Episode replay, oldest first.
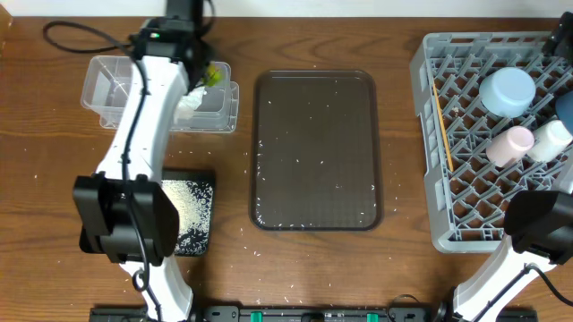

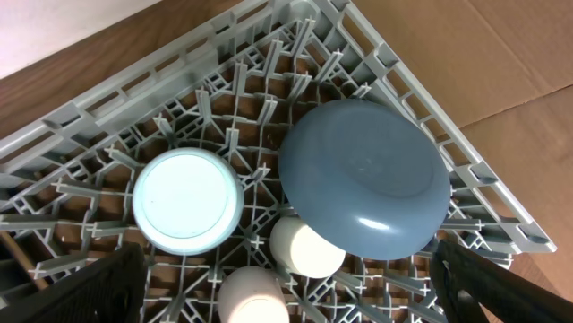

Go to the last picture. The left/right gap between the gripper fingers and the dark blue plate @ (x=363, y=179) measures 8 cm to the right.
